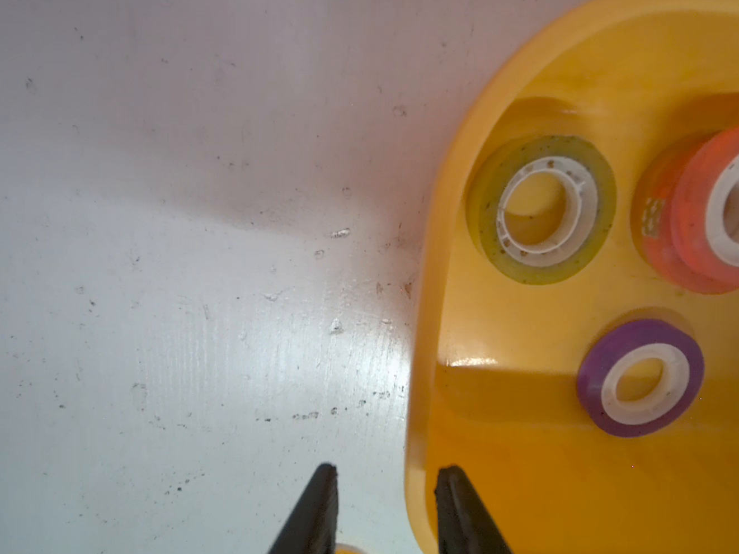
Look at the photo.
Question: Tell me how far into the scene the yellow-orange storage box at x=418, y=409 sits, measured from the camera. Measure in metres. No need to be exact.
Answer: Around 0.10 m.

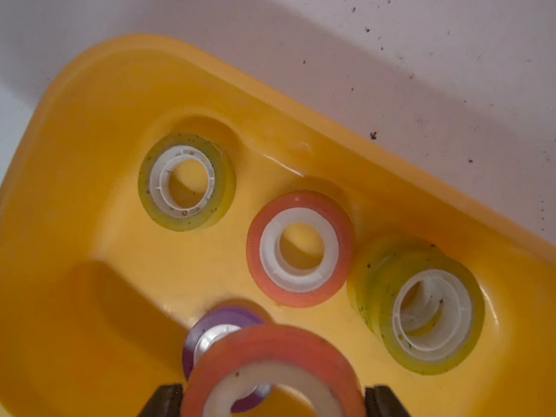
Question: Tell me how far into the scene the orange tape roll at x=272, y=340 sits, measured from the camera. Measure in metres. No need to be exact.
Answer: Around 0.09 m.

